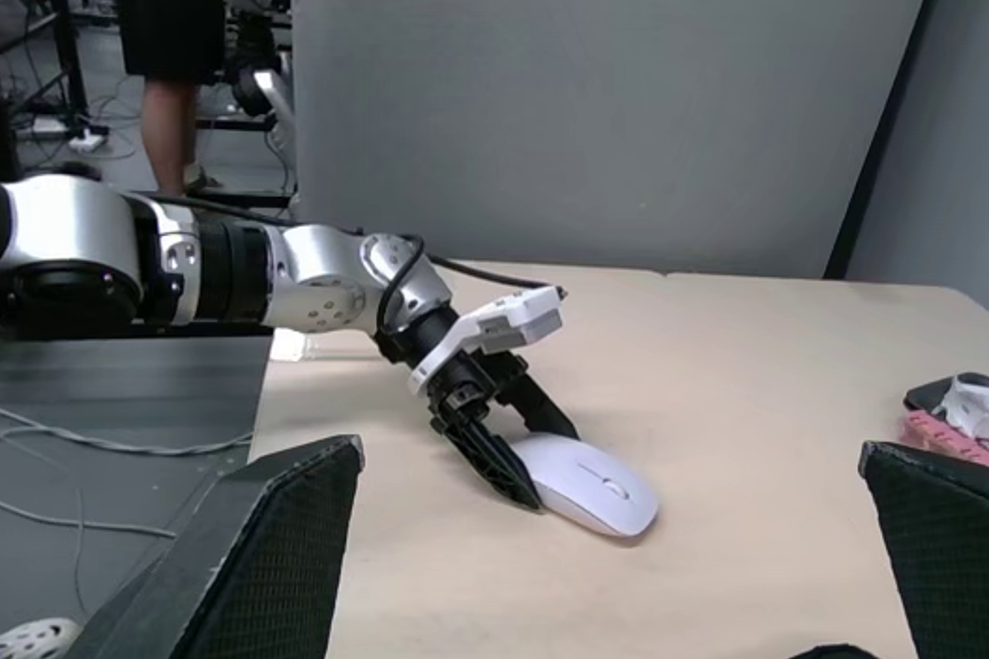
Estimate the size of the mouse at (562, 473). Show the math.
Physical size ≈ 9.9 cm
Endpoints: (514, 449), (653, 518)
Apparent size = √((653 - 514)² + (518 - 449)²) = 155 px
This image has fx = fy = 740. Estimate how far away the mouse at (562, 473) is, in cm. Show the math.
Depth = focal length · physical size / apparent size = 740 · 9.9 / 155 = 47.3 cm
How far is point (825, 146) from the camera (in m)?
0.832
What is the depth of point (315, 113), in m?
0.734
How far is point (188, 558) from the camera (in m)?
0.067
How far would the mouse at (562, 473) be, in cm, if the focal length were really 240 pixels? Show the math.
Depth = focal length · physical size / apparent size = 240 · 9.9 / 155 = 15.3 cm
